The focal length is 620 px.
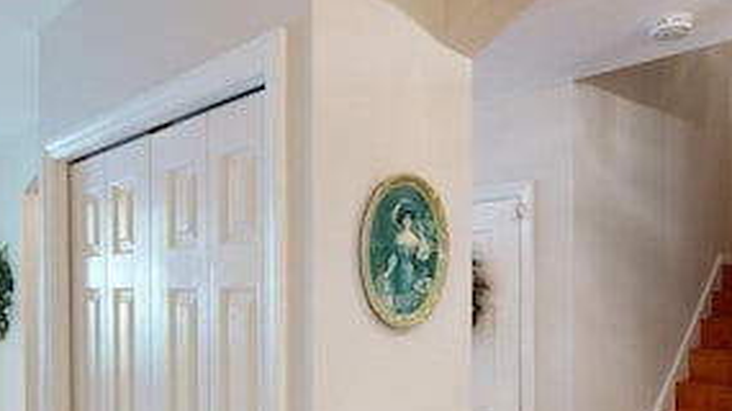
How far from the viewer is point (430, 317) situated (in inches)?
52.5

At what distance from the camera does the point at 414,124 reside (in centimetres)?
136

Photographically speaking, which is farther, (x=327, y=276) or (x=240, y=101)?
(x=240, y=101)

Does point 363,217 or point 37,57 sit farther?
point 37,57

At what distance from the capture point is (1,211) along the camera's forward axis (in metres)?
3.85

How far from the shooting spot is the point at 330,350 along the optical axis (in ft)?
3.69

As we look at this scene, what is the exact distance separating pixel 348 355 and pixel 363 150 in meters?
0.40

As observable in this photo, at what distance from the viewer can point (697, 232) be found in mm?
3659

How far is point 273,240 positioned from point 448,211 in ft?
1.45

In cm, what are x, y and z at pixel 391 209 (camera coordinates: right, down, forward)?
(5, 2, 127)

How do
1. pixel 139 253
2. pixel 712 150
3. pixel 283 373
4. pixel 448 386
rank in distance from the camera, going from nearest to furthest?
pixel 283 373 < pixel 448 386 < pixel 139 253 < pixel 712 150

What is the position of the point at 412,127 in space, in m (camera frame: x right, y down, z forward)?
(0.10, -0.16, 1.35)

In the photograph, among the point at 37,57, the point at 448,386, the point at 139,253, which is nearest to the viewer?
the point at 448,386

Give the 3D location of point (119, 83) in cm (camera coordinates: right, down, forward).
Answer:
(-67, -32, 176)

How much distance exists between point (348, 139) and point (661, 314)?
2656 mm

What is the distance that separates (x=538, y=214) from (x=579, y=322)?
510 mm

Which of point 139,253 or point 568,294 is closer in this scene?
point 139,253

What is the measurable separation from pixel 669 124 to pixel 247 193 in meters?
2.82

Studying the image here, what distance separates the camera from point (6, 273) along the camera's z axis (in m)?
3.59

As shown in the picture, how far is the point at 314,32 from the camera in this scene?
117cm

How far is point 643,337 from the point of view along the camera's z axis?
119 inches

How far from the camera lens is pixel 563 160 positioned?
2.74 meters

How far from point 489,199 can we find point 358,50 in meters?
1.83
